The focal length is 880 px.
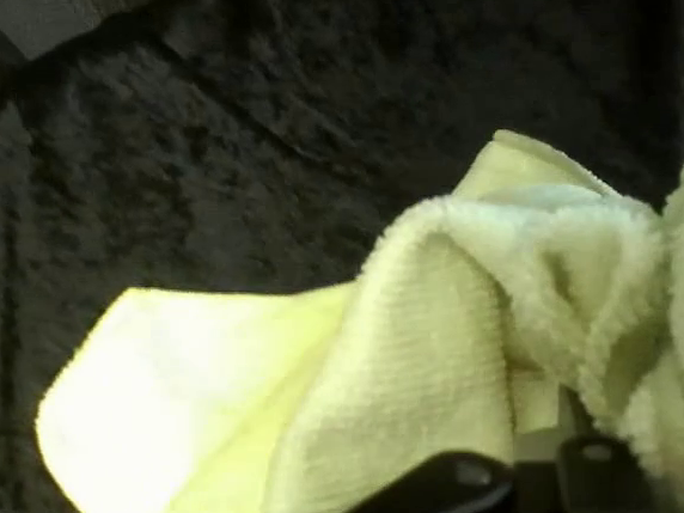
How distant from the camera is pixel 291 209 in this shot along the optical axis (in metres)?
0.342

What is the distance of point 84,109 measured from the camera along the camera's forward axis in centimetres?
34.4

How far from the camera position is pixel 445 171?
0.338m

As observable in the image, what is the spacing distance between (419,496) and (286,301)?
226 mm

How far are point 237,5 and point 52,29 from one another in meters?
0.978

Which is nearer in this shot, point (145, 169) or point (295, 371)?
point (295, 371)

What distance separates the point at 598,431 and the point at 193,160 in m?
0.237

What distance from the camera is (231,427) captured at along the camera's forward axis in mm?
329

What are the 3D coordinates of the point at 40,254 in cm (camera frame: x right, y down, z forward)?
(-11.1, 0.0, 34.7)

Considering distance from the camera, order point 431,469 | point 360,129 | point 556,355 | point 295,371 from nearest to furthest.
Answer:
point 431,469 → point 556,355 → point 295,371 → point 360,129

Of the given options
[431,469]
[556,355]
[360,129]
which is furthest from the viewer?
[360,129]

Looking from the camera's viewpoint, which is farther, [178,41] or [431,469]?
[178,41]

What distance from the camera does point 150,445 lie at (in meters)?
0.333

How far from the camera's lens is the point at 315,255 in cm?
34.2

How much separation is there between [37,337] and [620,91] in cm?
24.2

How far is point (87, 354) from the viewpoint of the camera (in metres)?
0.339

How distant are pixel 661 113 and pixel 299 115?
0.140 meters

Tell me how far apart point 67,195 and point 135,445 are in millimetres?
97

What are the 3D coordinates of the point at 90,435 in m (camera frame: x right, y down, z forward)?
(-0.091, 0.066, 0.334)

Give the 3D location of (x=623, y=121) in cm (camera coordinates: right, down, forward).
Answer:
(11.0, -5.3, 33.4)

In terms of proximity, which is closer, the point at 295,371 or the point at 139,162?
the point at 295,371

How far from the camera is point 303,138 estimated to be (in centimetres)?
34.0

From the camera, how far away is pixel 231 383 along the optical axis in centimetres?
32.9
